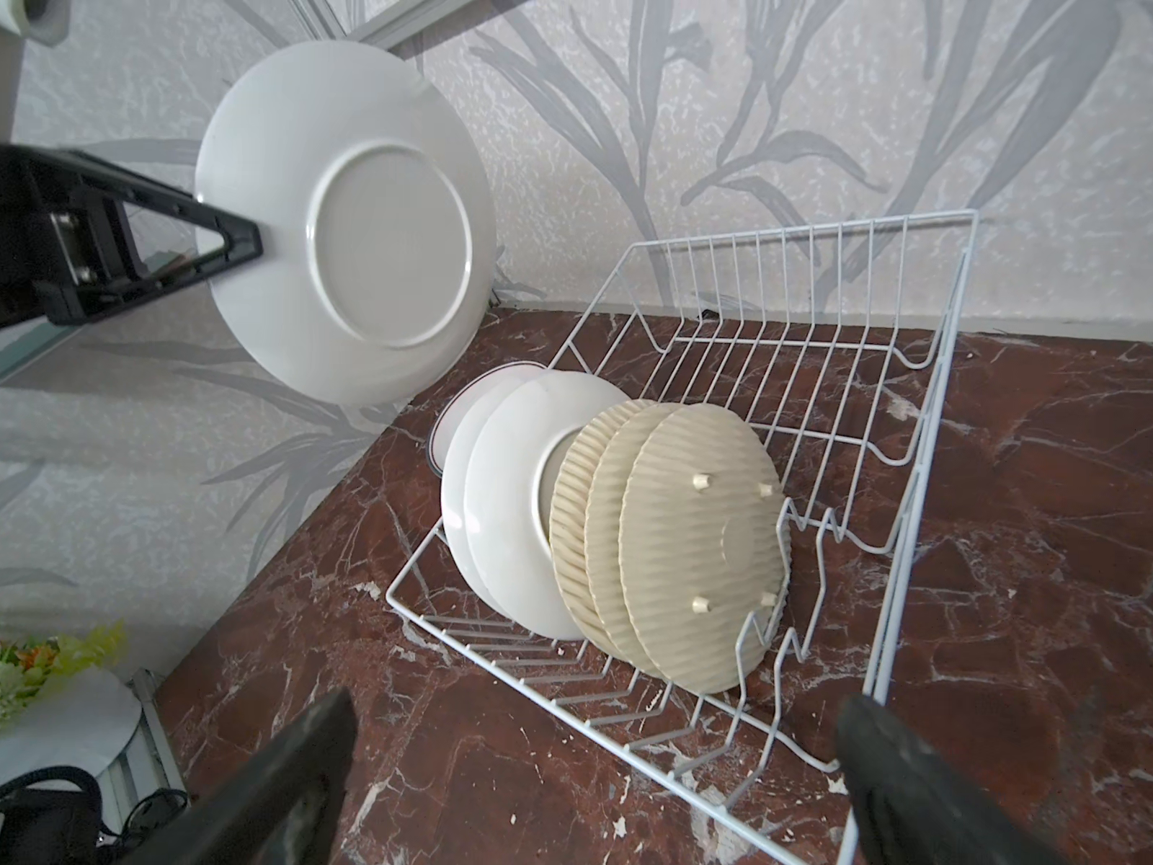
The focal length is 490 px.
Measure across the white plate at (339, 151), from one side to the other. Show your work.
Real size: about 13.8 cm
Opposite edges: (261, 236), (490, 196)
Apparent size = sqrt((490 - 261)^2 + (236 - 196)^2) = 232 px
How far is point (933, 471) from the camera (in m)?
0.39
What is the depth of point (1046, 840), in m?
0.25
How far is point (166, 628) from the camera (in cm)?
67.0
